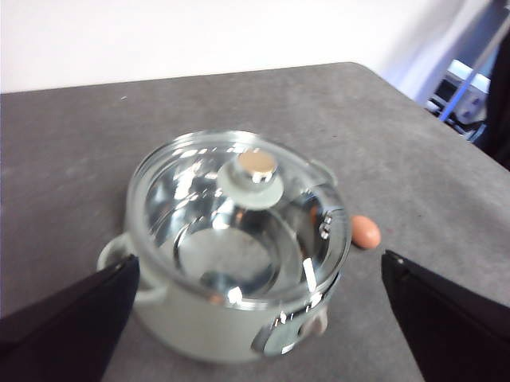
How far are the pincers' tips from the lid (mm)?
372 mm
